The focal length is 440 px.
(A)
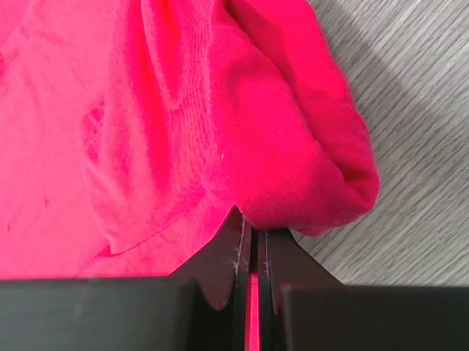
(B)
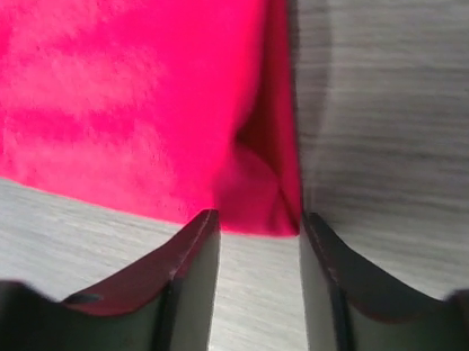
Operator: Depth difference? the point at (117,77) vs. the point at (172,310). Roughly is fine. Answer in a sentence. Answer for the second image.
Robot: The gap is 9 centimeters.
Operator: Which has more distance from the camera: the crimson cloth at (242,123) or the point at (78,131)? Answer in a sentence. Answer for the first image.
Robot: The point at (78,131), it's more distant.
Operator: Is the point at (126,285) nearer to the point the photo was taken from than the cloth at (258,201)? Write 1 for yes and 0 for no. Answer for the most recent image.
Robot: 1
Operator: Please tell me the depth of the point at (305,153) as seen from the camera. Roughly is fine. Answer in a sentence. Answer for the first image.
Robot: It's about 13 centimeters away.
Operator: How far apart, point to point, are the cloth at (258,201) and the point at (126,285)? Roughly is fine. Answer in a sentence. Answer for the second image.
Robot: I get 7 centimeters.
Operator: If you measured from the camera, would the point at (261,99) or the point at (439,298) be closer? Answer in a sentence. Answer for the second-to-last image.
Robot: The point at (439,298) is closer.
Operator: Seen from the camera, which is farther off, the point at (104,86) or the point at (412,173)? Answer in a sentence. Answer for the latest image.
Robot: I think the point at (104,86).
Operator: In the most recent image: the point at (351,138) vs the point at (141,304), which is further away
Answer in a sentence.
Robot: The point at (351,138) is deeper.
